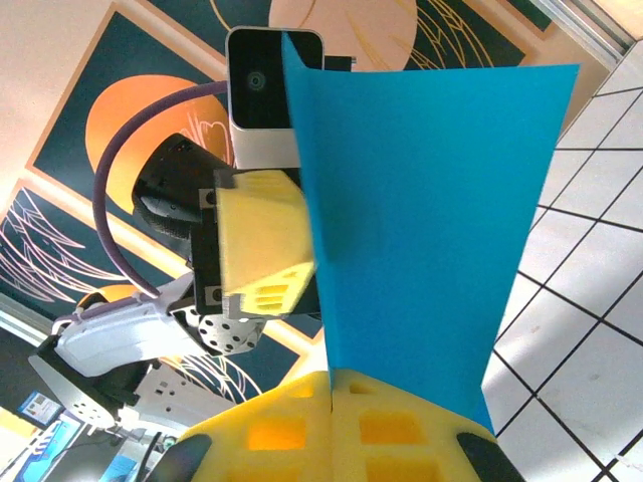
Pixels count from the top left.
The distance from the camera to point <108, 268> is 76.2cm.
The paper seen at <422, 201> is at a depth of 10.9cm.
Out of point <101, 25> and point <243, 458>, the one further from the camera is point <101, 25>.
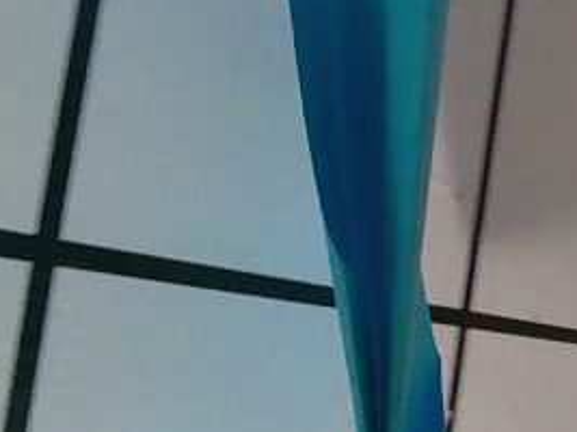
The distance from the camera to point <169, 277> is 14.2cm.
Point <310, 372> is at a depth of 16.2cm.
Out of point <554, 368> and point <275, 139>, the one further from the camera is point <554, 368>.
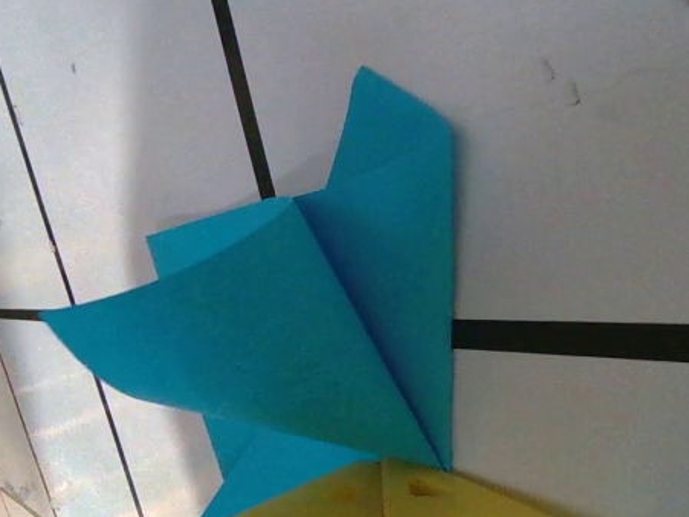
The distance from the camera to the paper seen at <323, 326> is 7.9cm.
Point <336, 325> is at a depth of 7.9cm.
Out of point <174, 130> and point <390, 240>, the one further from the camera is point <174, 130>.
